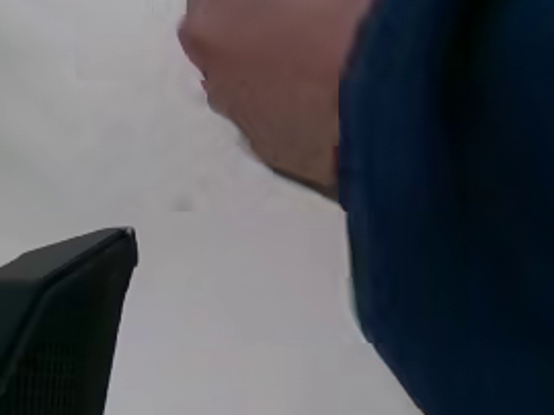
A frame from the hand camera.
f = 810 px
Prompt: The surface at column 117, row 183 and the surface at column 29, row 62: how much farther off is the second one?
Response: Looks like 0.053 m.

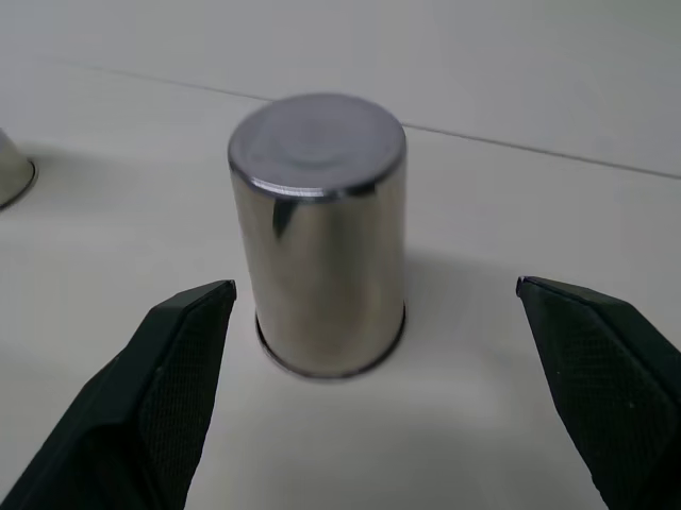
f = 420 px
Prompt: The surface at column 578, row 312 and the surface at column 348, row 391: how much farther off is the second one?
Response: Looks like 0.070 m.

